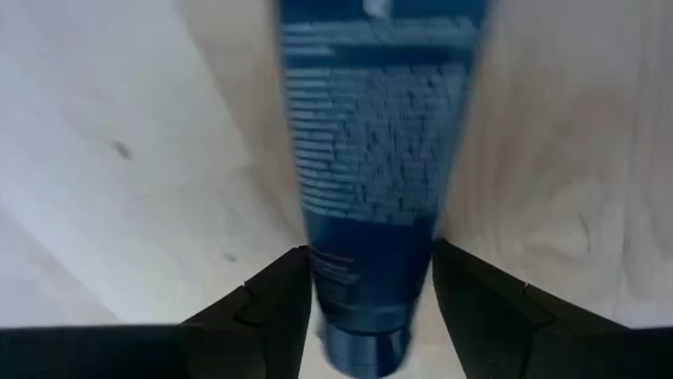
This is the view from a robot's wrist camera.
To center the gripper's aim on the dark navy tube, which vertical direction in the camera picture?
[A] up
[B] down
[A]

